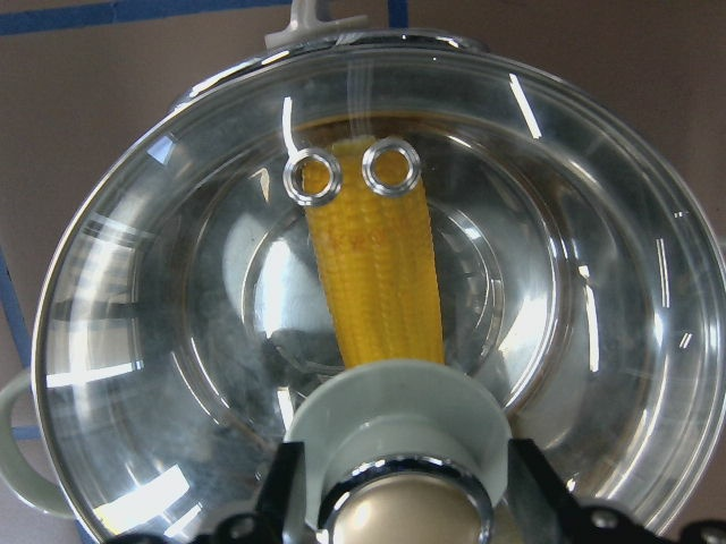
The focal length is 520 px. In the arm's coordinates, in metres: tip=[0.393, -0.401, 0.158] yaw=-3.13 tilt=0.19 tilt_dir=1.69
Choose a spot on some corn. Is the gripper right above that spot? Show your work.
Corn: at (371, 238)
Where the gripper would land: (405, 465)
Gap right in the image ≈ -0.007 m
Gap up in the image ≈ 0.055 m
Image right, in the arm's axes = (cos(yaw), sin(yaw)) = (cos(-3.13), sin(-3.13)) = (-1.000, -0.012)
Image up, in the arm's axes = (-sin(yaw), cos(yaw)) = (0.012, -1.000)
Move = gap right * image right + gap up * image up = -0.007 * (-1.000, -0.012) + 0.055 * (0.012, -1.000) = (0.008, -0.055) m
New position = tip + move = (0.393, -0.401) + (0.008, -0.055) = (0.401, -0.456) m
Length of the move = sqrt(0.008^2 + (-0.055)^2) = 0.056 m
Lined up (within 0.02 m)? 0.056 >= 0.02, so no
